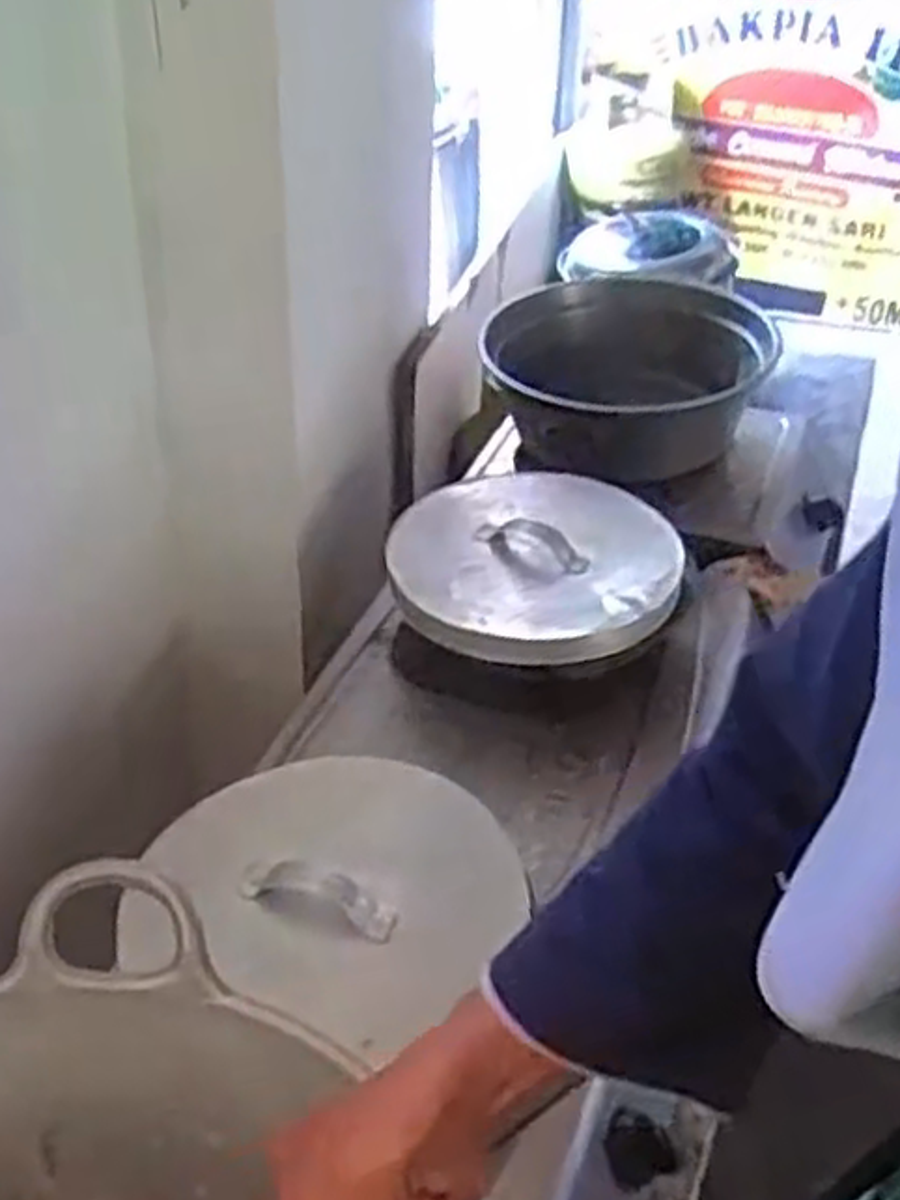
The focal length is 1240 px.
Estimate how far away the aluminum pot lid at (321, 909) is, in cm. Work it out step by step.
Edges: (166, 827), (499, 950)
True span ≈ 22.0 cm
Apparent span = √((499 - 166)² + (950 - 827)²) = 355 px
Distance from the camera = focal length × true span / apparent span = 1240 × 22.0 / 355 = 76.8 cm
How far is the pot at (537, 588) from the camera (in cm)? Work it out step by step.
Edges: (386, 575), (685, 575)
True span ≈ 25.9 cm
Apparent span = 685 - 386 = 299 px
Distance from the camera = focal length × true span / apparent span = 1240 × 25.9 / 299 = 107.4 cm
